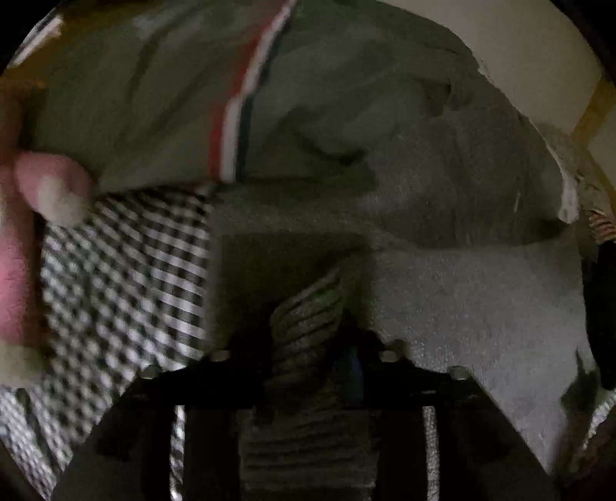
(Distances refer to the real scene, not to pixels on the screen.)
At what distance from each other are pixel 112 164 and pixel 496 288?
0.324m

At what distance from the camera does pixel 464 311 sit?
14.7 cm

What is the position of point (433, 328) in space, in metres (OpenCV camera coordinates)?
(0.090, 0.052, 0.145)

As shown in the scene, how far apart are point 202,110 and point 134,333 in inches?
6.84

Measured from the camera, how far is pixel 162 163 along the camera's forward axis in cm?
13.1

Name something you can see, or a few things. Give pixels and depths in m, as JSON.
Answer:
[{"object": "black-and-white checked sheet", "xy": [123, 270], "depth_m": 0.151}]

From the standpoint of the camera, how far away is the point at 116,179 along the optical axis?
0.129 metres

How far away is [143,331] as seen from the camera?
5.71 inches

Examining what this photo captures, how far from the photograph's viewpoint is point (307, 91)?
0.137 meters

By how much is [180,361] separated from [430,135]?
0.263 m

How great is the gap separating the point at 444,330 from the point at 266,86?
215mm

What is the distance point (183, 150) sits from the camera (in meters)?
0.131

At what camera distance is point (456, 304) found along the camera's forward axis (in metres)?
0.147

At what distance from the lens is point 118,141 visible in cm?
12.3

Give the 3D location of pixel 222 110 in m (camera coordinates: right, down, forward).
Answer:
(-0.056, -0.096, 0.128)
